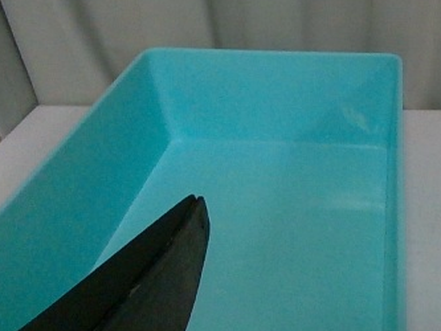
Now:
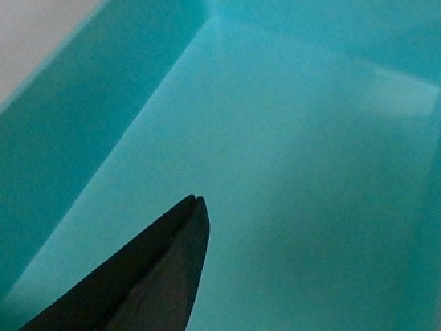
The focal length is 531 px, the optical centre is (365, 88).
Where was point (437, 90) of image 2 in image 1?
[375, 148]
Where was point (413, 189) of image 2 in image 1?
[375, 227]
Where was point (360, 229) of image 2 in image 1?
[336, 266]
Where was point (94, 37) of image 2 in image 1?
[81, 147]
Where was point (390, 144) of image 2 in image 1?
[347, 199]
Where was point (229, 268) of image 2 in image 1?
[226, 323]
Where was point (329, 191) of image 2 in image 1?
[302, 244]
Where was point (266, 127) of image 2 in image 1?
[237, 210]
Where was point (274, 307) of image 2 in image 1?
out of view
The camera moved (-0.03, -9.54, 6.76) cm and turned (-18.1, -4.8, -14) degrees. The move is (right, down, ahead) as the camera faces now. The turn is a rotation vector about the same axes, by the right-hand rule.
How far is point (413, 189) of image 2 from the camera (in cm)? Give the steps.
Match in image 1: (375, 227)
Lens distortion: small
With the camera's turn undone = (375, 227) rotated by (18.1, 4.8, 14) degrees = (406, 62)
Shift in y = 62 - 189 = -127 px
Pixels from centre = 62 - 88 = -26 px
Depth = (focal length * move down - pixels from centre * move ahead) / shift = (531 * (-9.54) - (-26) * 6.76) / (-127) = (-5065.74 - (-175.76)) / (-127) = -4889.98 / (-127) = 38.5 cm
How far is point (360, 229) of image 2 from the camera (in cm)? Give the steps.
Match in image 1: (336, 266)
Lens distortion: small
With the camera's turn undone = (336, 266) rotated by (18.1, 4.8, 14) degrees = (361, 87)
Shift in y = 87 - 229 = -142 px
Pixels from centre = 87 - 88 = -1 px
Depth = (focal length * move down - pixels from centre * move ahead) / shift = (531 * (-9.54) - (-1) * 6.76) / (-142) = (-5065.74 - (-6.76)) / (-142) = -5058.98 / (-142) = 35.6 cm
